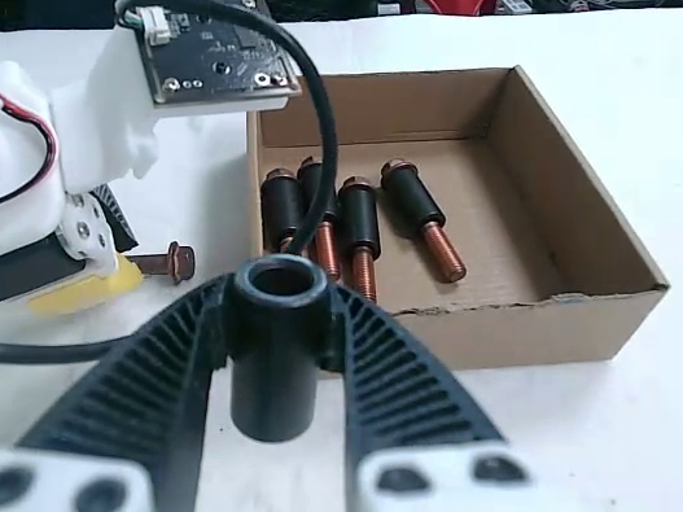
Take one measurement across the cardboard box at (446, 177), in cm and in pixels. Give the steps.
Actual span ≈ 16.6 cm
Opposite edges: (377, 75), (568, 360)
Apparent span = √((568 - 377)² + (360 - 75)²) = 343 px
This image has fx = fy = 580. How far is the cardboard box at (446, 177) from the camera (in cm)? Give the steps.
Distance from the camera = focal length · actual span / apparent span = 580 · 16.6 / 343 = 28.1 cm
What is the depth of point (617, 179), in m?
0.329
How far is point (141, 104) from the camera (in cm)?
14.9
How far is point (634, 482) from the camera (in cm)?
21.2
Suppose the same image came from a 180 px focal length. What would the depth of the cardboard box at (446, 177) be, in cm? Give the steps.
Distance from the camera = focal length · actual span / apparent span = 180 · 16.6 / 343 = 8.7 cm
